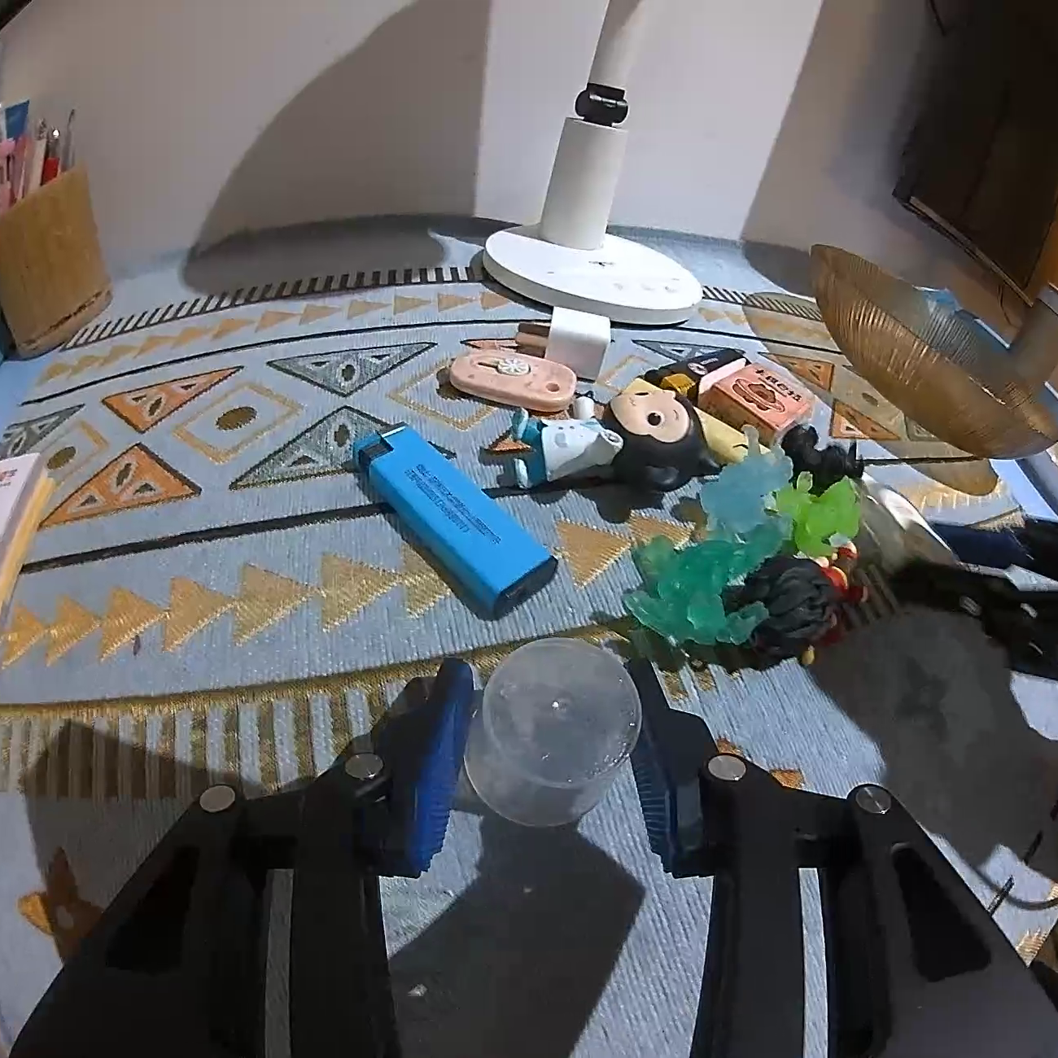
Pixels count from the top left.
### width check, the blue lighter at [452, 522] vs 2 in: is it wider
No.

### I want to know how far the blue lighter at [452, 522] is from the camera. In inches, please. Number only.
6

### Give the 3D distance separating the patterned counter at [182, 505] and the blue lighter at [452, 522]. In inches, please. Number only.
4

